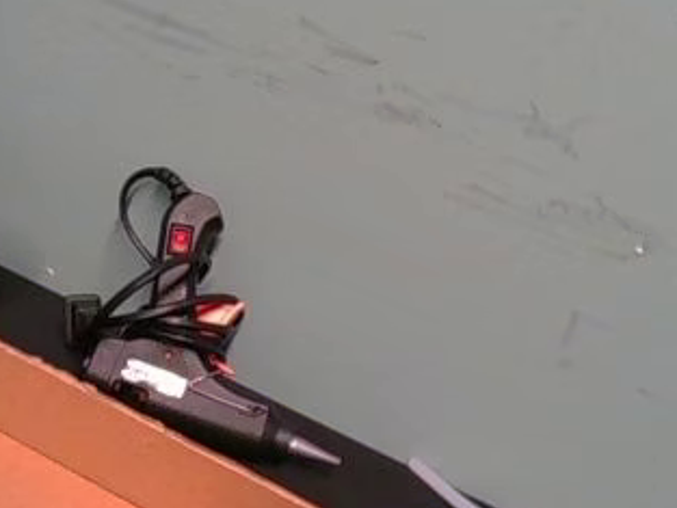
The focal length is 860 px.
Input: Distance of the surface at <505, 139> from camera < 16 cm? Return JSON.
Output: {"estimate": false}
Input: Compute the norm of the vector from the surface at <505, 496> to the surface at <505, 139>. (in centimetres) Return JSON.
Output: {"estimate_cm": 17.5}
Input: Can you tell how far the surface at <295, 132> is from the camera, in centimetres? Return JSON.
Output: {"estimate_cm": 39.7}
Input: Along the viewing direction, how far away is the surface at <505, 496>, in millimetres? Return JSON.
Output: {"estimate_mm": 417}
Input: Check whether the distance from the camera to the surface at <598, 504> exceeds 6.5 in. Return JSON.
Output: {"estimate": true}
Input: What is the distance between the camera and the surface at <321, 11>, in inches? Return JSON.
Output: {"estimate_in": 15.0}
